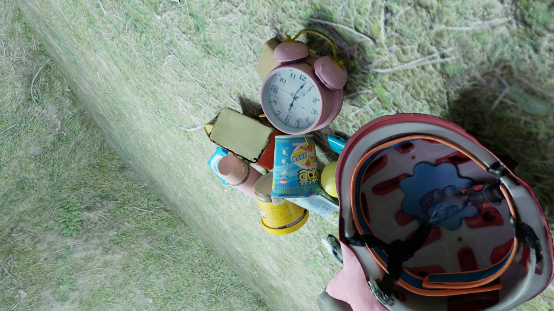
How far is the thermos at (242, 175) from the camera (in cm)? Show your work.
Opposite edges: (217, 165), (254, 190)
Physical size across the view ≈ 10.9 cm
Apparent size = √((254 − 217)² + (190 − 165)²) = 45 px
Focal length ≈ 400 px
Depth = focal length × physical size / apparent size = 400 × 10.9 / 45 = 96.9 cm
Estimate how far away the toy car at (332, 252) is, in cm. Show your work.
Opposite edges: (325, 235), (342, 266)
Physical size across the view ≈ 8.9 cm
Apparent size = √((342 − 325)² + (266 − 235)²) = 35 px
Depth = focal length × physical size / apparent size = 400 × 8.9 / 35 = 101.7 cm
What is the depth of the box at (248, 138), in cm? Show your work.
Opposite edges: (204, 126), (273, 158)
Physical size across the view ≈ 16.0 cm
Apparent size = √((273 − 204)² + (158 − 126)²) = 76 px
Depth = focal length × physical size / apparent size = 400 × 16.0 / 76 = 84.2 cm
